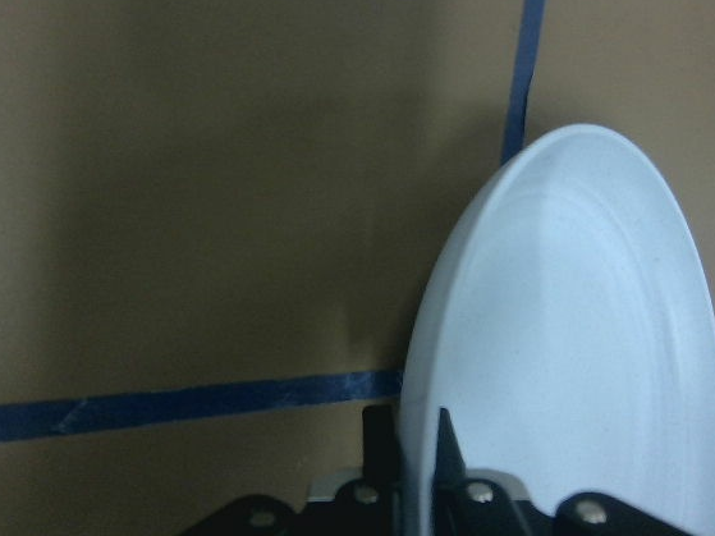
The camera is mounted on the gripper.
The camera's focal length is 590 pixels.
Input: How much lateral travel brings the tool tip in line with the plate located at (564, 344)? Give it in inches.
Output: 2.5 inches right, roughly.
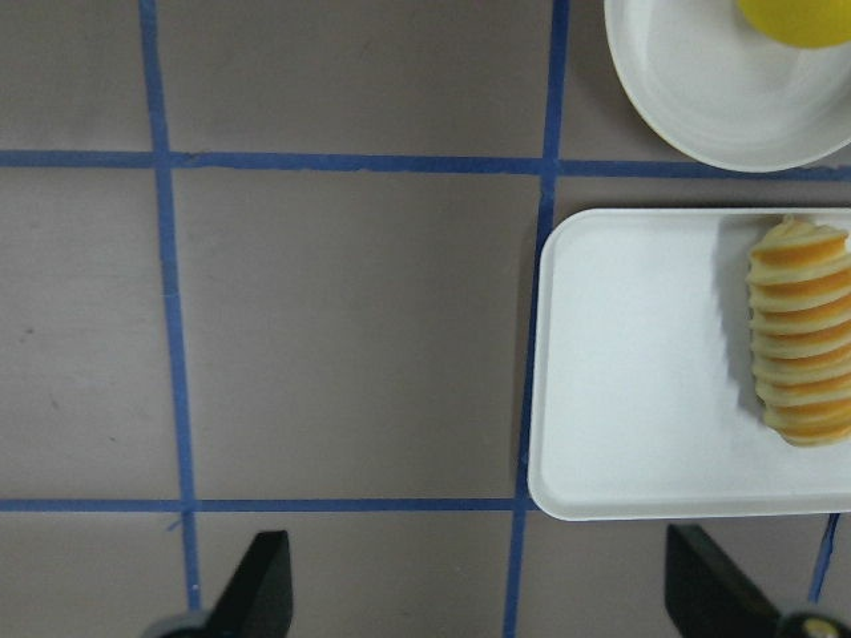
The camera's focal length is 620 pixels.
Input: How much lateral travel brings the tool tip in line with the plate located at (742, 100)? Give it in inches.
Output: 7.1 inches right, roughly.
